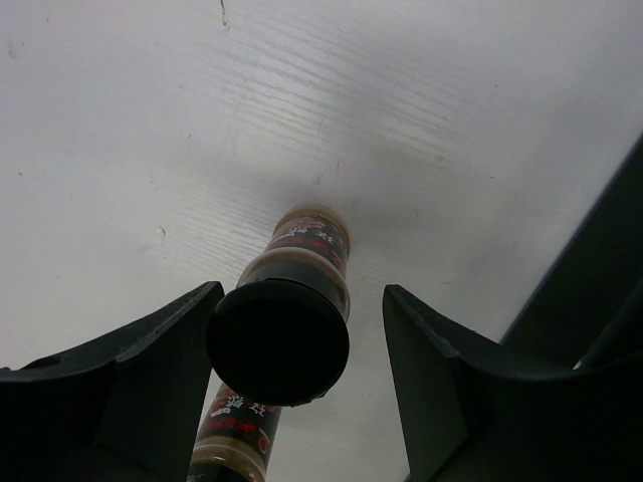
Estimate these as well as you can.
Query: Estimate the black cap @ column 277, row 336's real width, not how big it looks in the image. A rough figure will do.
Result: 4 centimetres.
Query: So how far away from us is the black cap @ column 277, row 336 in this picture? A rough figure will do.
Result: 11 centimetres.
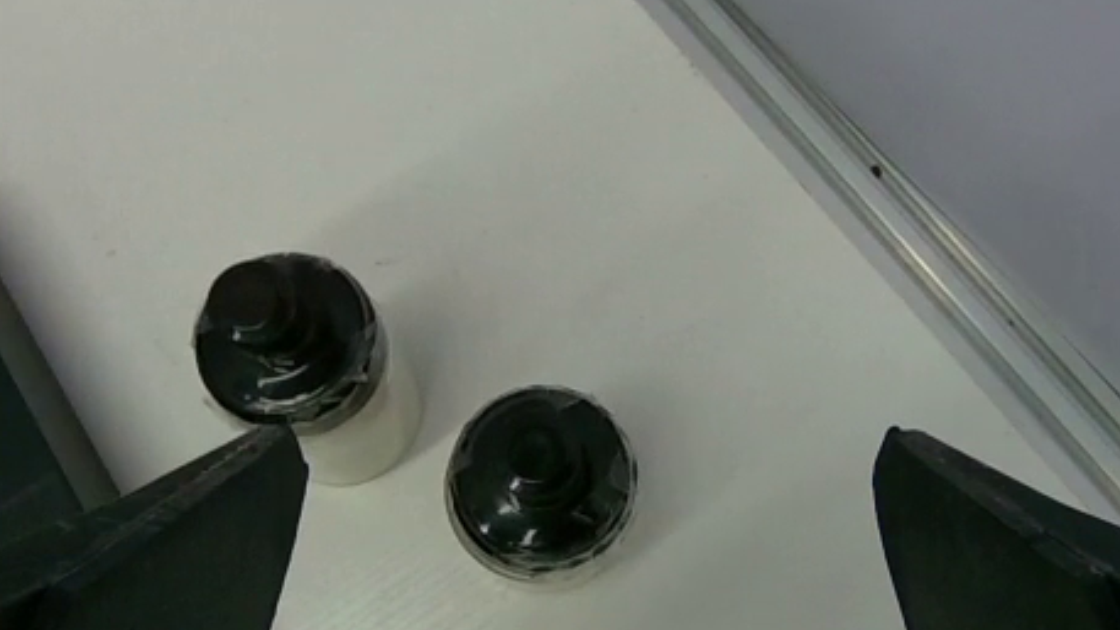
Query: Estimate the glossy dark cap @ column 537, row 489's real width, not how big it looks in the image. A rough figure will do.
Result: 6 centimetres.
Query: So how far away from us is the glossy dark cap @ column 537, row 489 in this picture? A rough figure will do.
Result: 27 centimetres.
